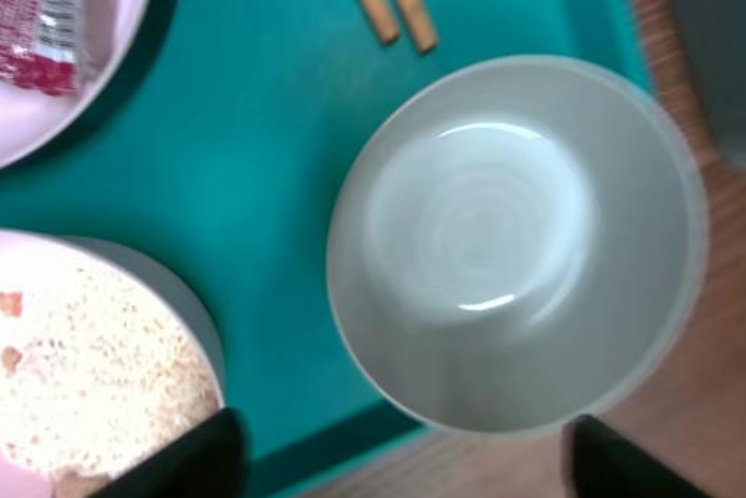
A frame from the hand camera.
The sideways direction that takes the gripper toward the pale pink bowl at (2, 119) is left.
The vertical direction in the picture that takes the pale pink bowl at (2, 119) to the red sauce packet at (8, 38) is up.
In the image, the sideways direction away from the red sauce packet at (8, 38) for the gripper is right.
